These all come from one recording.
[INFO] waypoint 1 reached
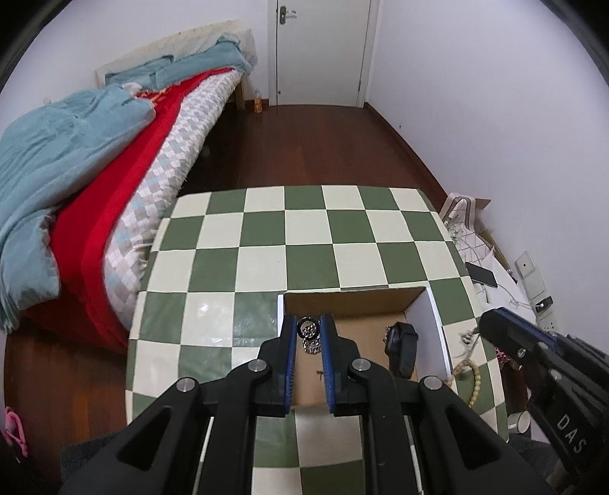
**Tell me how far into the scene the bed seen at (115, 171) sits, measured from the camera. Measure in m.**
0.42 metres

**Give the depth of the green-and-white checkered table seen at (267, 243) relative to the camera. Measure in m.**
0.37 metres

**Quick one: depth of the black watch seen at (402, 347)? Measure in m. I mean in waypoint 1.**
0.24 metres

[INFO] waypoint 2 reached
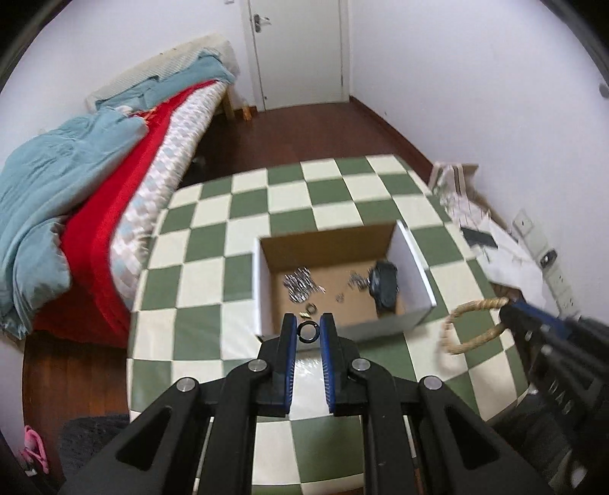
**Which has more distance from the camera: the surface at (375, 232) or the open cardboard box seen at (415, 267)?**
The surface at (375, 232)

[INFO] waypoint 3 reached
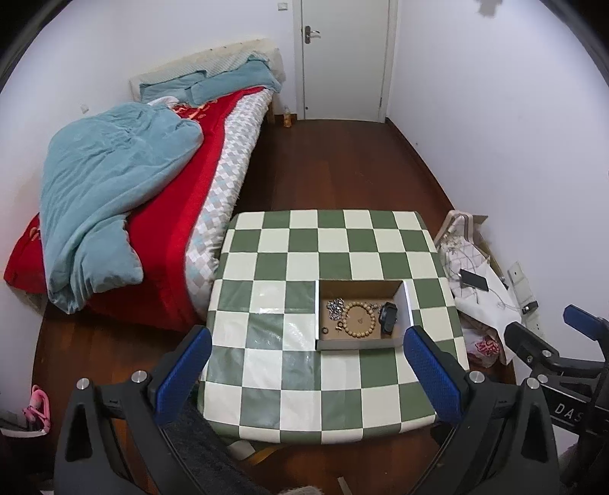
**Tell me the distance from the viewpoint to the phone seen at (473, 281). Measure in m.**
0.77 metres

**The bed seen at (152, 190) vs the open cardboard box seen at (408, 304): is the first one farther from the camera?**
Yes

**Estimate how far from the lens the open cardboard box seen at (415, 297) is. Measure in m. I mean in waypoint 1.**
0.28 metres

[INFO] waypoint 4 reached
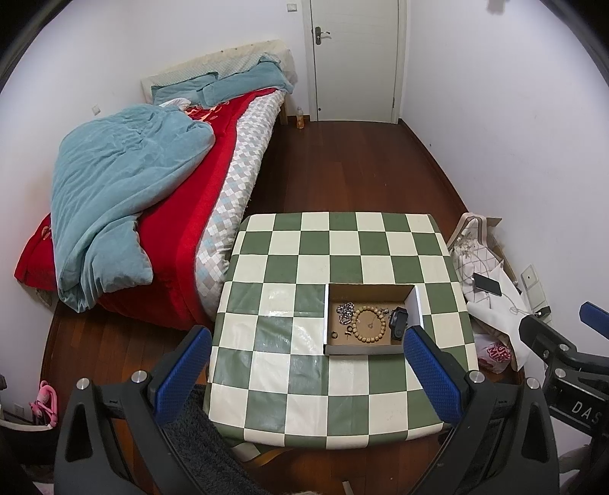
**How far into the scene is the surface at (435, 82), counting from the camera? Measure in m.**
1.16 metres

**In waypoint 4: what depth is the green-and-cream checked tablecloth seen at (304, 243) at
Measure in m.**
0.59 metres

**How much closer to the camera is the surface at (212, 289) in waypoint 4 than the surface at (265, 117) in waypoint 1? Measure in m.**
1.13 metres

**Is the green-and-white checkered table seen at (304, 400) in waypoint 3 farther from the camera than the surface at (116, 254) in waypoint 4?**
No

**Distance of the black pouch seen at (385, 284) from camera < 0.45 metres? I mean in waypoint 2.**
Yes

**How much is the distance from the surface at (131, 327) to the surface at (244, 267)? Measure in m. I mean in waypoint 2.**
0.21 metres

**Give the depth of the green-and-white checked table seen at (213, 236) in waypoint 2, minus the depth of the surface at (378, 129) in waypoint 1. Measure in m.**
-1.30 metres

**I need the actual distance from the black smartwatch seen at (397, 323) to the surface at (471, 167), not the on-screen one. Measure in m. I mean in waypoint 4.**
1.21 metres

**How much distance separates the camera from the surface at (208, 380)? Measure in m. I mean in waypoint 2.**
0.24 metres

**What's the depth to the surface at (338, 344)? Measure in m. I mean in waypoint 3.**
0.39 metres

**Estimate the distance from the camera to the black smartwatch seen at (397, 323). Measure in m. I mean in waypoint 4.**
0.40 metres

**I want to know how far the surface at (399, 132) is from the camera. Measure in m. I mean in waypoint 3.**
1.85 metres

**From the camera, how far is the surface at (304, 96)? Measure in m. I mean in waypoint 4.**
1.88 metres

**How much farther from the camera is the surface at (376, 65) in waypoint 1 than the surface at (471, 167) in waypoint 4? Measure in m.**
0.45 metres

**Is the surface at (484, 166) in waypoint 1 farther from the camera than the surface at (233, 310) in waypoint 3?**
Yes

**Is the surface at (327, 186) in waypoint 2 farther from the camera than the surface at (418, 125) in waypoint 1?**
No

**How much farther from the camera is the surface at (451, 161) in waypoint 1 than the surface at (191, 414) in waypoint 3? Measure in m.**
0.67 metres

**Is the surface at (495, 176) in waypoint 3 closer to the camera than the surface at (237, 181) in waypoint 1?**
Yes

